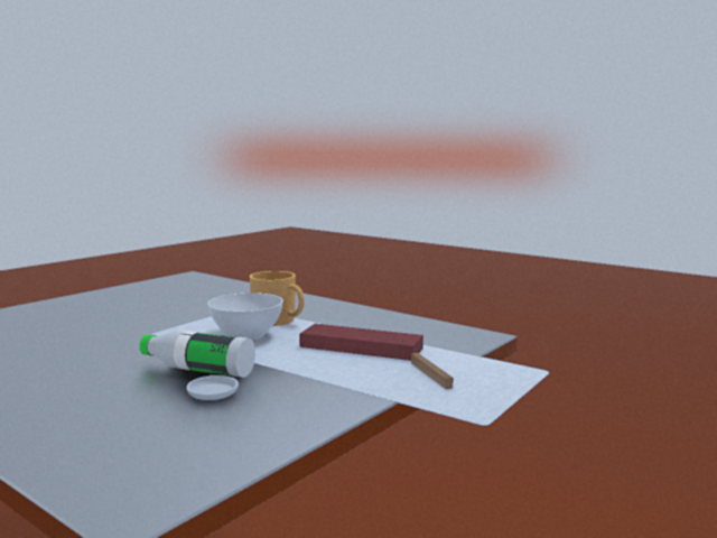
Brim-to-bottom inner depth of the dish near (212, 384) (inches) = 0.3in
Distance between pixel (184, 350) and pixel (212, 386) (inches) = 2.9in
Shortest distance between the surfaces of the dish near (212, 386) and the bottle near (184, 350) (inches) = 0.5in
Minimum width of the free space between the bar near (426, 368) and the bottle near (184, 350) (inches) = 8.7in
